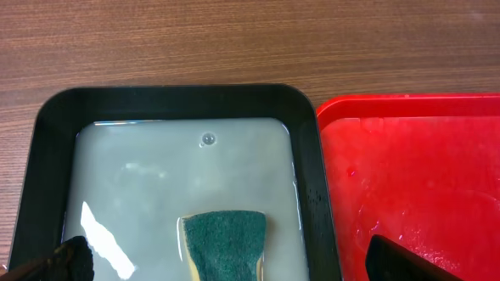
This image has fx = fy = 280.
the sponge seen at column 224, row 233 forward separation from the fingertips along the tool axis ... 2.6 inches
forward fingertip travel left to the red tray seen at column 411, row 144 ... 5.4 inches
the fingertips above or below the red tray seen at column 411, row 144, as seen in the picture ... below
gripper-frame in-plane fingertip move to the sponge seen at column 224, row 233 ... left by 0.1 inches / down by 2.0 inches
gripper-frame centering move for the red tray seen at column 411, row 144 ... right by 6.0 inches / down by 0.9 inches
